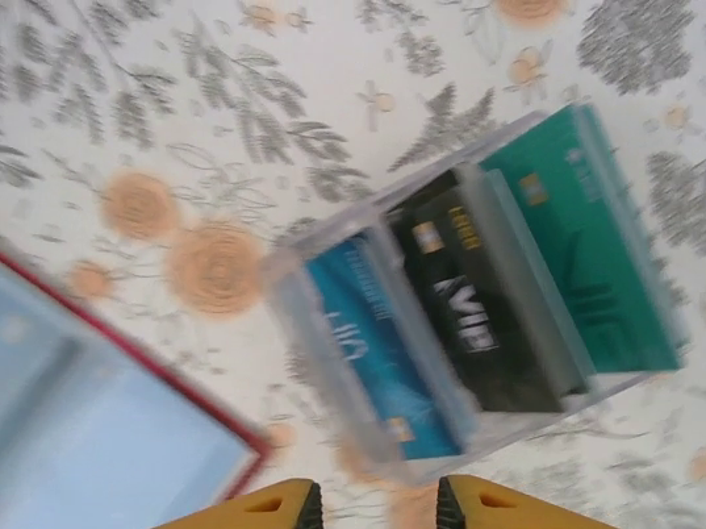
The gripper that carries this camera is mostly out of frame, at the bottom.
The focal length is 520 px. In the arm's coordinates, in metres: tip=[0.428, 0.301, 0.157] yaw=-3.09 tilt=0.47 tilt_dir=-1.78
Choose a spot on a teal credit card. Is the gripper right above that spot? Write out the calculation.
Teal credit card: at (558, 170)
Where the gripper would land: (339, 390)
Error right in the image ≈ 0.068 m
Error up in the image ≈ 0.082 m
Image right, in the arm's axes = (cos(yaw), sin(yaw)) = (cos(-3.09), sin(-3.09)) = (-0.999, -0.052)
Image up, in the arm's axes = (-sin(yaw), cos(yaw)) = (0.052, -0.999)
Move = error right · image right + error up · image up = 0.068 · (-0.999, -0.052) + 0.082 · (0.052, -0.999) = (-0.064, -0.085) m
New position = tip + move = (0.428, 0.301) + (-0.064, -0.085) = (0.364, 0.216) m
Distance to move = √((-0.064)² + (-0.085)²) = 0.106 m
Lined up (within 0.02 m)? 0.106 ≥ 0.02, so no
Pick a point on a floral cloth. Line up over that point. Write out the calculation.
Floral cloth: at (143, 141)
Where the gripper would land: (339, 390)
Error right in the image ≈ -0.082 m
Error up in the image ≈ 0.109 m
Image right, in the arm's axes = (cos(yaw), sin(yaw)) = (cos(-3.09), sin(-3.09)) = (-0.999, -0.052)
Image up, in the arm's axes = (-sin(yaw), cos(yaw)) = (0.052, -0.999)
Move = error right · image right + error up · image up = -0.082 · (-0.999, -0.052) + 0.109 · (0.052, -0.999) = (0.088, -0.105) m
New position = tip + move = (0.428, 0.301) + (0.088, -0.105) = (0.516, 0.196) m
Distance to move = √(0.088² + (-0.105)²) = 0.137 m
Lined up to begin with (within 0.02 m)? 0.137 ≥ 0.02, so no
